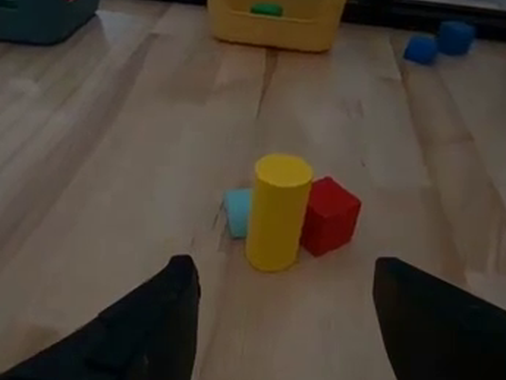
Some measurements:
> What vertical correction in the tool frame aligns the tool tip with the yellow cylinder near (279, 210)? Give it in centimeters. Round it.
down 3
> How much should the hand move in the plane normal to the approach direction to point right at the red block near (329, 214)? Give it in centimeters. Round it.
right 3, down 4
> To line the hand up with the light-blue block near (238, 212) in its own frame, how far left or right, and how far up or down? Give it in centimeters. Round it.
left 2, down 5
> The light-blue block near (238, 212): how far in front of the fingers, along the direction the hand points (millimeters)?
161
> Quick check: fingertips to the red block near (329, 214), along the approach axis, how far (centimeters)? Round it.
14
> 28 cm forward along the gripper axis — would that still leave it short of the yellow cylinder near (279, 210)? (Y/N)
N
